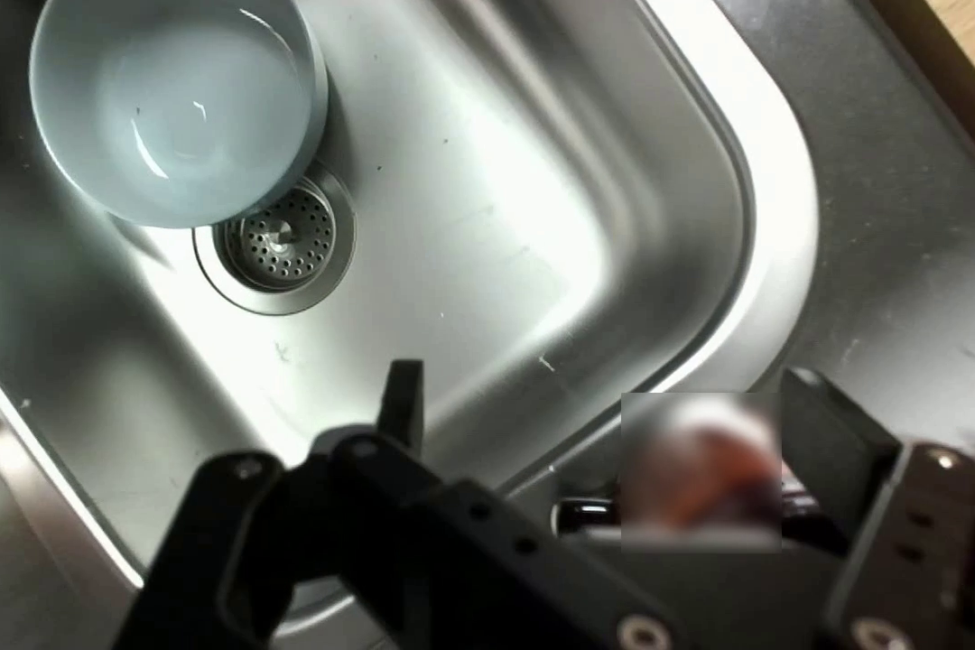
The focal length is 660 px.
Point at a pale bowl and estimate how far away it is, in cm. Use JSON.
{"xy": [179, 108], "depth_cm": 46.2}
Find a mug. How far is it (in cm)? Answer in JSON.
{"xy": [588, 515], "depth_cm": 27.6}
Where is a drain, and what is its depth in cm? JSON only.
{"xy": [283, 236], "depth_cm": 46.1}
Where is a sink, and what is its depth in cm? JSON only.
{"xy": [459, 227], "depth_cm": 44.3}
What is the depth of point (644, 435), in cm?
26.0
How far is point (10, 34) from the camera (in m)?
0.42
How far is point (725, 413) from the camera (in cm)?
26.5
